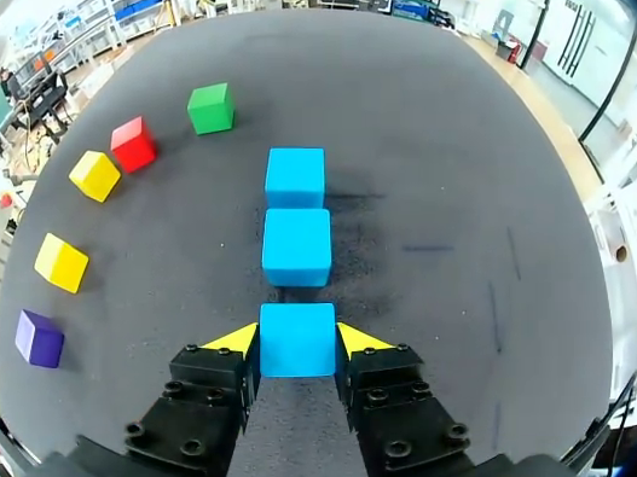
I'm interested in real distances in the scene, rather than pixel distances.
Please give distance of the spot at pixel x=129, y=349 from the spot at pixel x=178, y=40. -> Estimated: 492 mm.
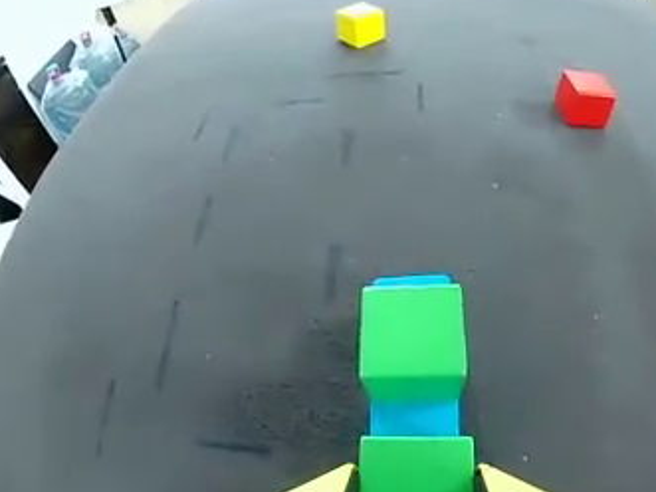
Please give distance of the spot at pixel x=625, y=356 from the spot at pixel x=125, y=183. -> Estimated: 333 mm.
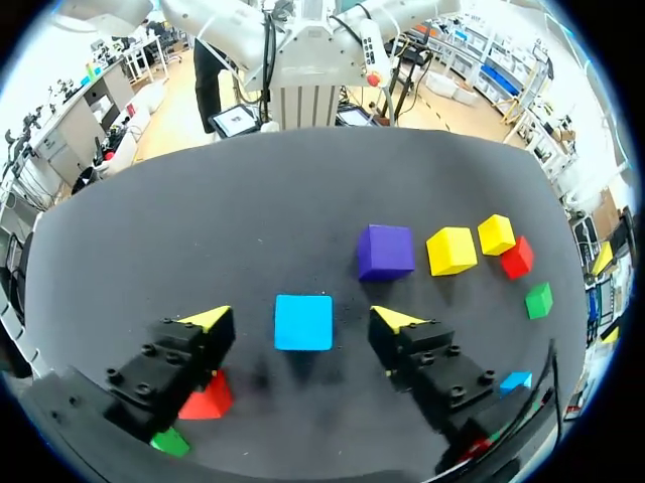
Please give distance of the spot at pixel x=361, y=399 from the spot at pixel x=277, y=141. -> Estimated: 236 mm.
